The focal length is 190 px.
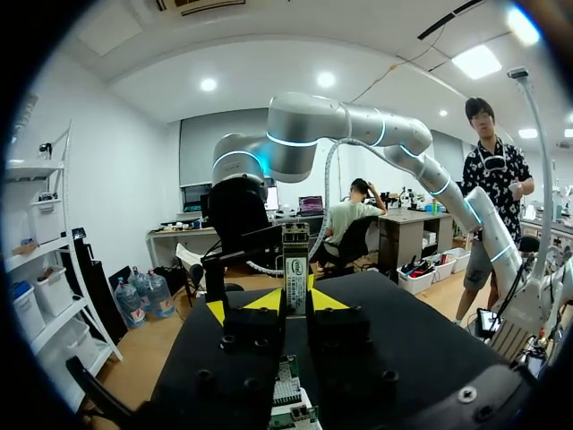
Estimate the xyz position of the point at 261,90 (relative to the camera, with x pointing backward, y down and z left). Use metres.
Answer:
(-2.148, -1.793, 0.467)

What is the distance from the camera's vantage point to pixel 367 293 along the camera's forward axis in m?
0.54

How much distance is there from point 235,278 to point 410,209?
283.3 cm

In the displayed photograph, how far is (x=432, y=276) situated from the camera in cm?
155.8

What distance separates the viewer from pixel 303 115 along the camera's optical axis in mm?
270

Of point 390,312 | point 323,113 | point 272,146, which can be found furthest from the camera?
point 390,312

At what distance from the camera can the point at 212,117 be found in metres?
2.72

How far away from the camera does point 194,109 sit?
7.707ft

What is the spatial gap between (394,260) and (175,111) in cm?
370.8

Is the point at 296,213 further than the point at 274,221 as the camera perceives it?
Yes

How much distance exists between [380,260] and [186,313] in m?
2.24

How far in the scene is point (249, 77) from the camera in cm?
178.7

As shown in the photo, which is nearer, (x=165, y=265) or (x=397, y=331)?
(x=397, y=331)

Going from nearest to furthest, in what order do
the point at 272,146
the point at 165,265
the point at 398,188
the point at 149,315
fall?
1. the point at 272,146
2. the point at 149,315
3. the point at 165,265
4. the point at 398,188

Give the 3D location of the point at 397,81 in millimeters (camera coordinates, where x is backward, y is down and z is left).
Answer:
(-1699, -1809, -1343)

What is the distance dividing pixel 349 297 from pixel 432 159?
1.718ft

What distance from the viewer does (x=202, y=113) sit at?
8.378ft

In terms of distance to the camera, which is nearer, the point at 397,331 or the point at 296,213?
the point at 397,331

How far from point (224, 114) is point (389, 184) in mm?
3138

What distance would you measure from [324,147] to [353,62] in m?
1.58

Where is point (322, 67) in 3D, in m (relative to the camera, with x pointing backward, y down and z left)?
(-1.656, -1.762, -0.317)

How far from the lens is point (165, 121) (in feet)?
7.91

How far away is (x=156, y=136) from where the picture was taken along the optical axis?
2.23 meters
